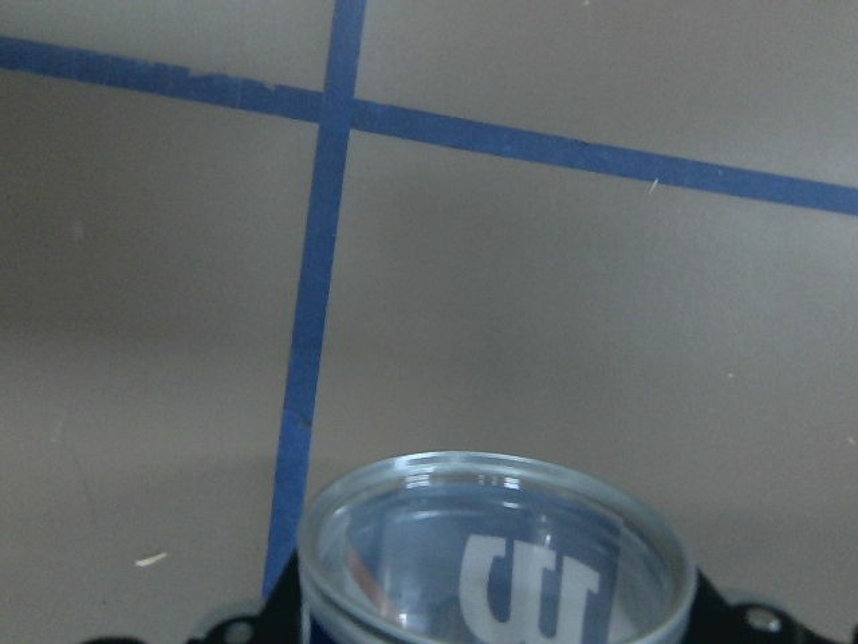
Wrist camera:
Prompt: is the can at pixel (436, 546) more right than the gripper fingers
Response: no

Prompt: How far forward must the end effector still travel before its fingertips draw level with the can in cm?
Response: 2.5 centimeters

